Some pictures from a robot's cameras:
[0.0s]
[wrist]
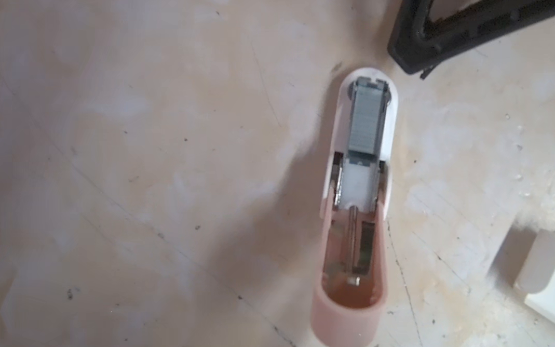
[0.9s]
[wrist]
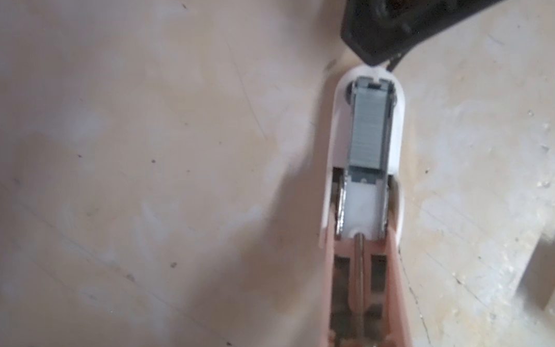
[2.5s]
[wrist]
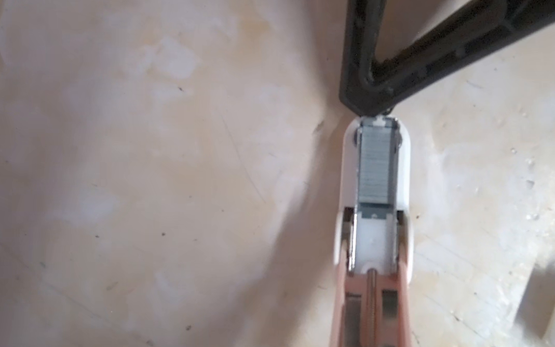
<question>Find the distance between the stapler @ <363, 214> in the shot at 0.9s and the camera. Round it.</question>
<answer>about 12 cm</answer>
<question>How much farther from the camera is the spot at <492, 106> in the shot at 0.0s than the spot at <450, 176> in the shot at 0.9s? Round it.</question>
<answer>2 cm</answer>
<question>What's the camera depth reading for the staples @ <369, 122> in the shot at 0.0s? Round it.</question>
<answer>about 15 cm</answer>
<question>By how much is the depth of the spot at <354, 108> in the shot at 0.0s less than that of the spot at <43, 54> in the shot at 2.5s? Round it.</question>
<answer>2 cm</answer>
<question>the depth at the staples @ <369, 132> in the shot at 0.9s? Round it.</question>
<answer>about 13 cm</answer>
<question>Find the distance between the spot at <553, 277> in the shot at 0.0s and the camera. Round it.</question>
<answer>about 12 cm</answer>
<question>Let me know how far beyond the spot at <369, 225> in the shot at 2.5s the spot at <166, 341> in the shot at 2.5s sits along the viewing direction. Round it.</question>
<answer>about 3 cm</answer>
